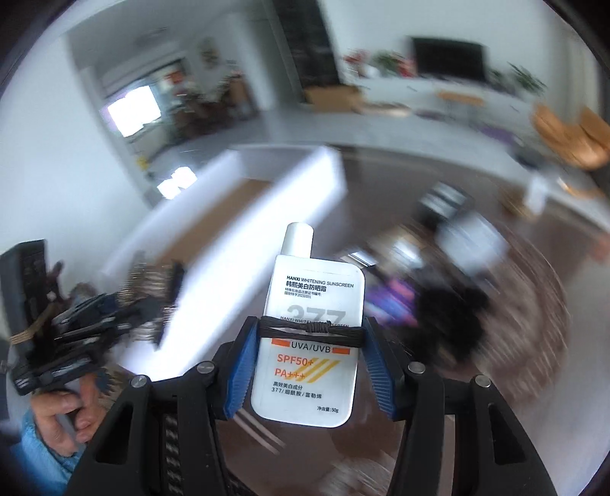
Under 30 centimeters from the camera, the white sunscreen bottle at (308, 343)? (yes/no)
yes
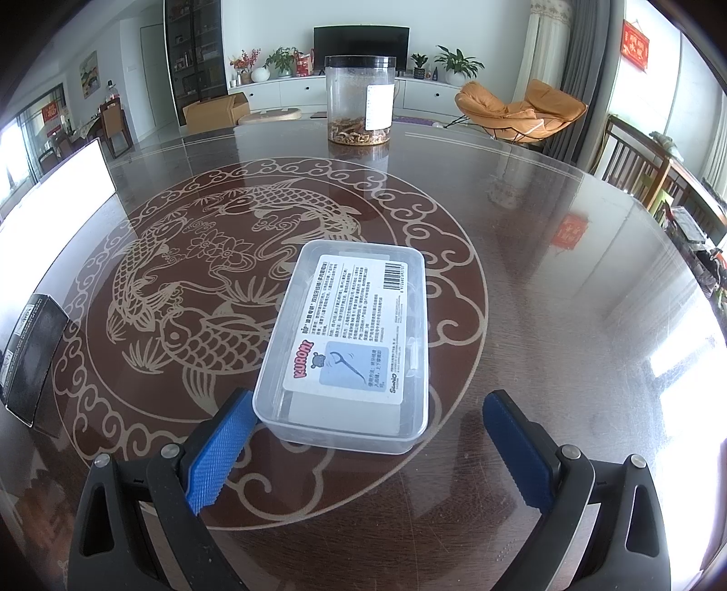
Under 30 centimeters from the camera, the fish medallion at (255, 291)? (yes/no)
yes
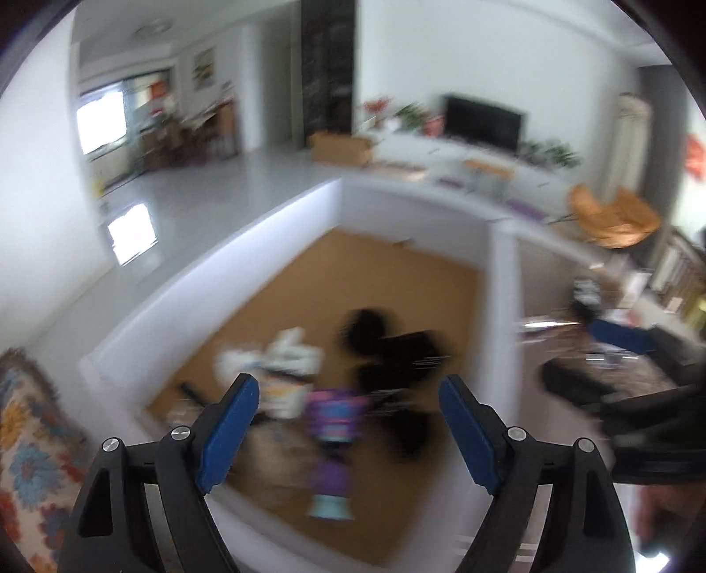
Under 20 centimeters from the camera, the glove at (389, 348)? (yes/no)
no
